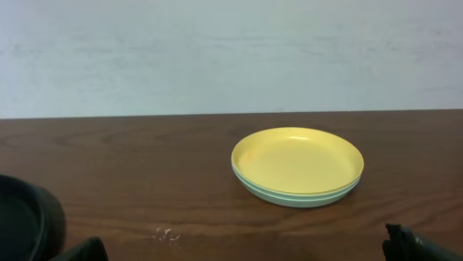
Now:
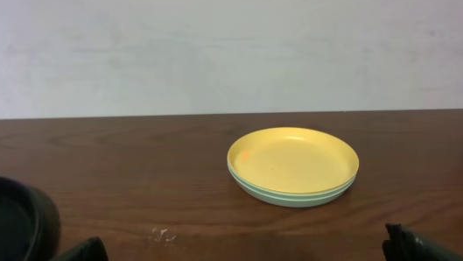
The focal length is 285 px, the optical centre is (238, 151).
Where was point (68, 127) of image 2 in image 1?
[73, 127]
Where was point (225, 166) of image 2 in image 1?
[229, 166]
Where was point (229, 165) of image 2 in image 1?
[233, 166]
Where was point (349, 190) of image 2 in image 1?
[354, 191]
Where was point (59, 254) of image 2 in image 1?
[62, 253]
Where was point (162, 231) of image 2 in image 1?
[166, 231]
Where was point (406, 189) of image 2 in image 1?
[411, 190]
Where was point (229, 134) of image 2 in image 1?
[233, 134]
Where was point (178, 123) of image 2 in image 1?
[182, 122]
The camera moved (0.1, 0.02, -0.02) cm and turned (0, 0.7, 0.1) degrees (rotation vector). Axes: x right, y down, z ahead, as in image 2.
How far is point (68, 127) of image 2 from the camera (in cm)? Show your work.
Same point in image 1: (73, 127)
Lens distortion: small
With the camera's turn undone = (73, 127) rotated by (0, -0.7, -0.1) degrees = (68, 127)
Disparity in x = 68 - 68 = 0 px, too small to triangulate
Depth: about 57.1 cm
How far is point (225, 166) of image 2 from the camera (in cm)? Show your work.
Same point in image 1: (229, 166)
Lens distortion: small
With the camera's turn undone = (229, 166) rotated by (0, -0.7, -0.1) degrees = (226, 166)
Disparity in x = 226 - 225 = 1 px, too small to triangulate
Depth: about 44.0 cm
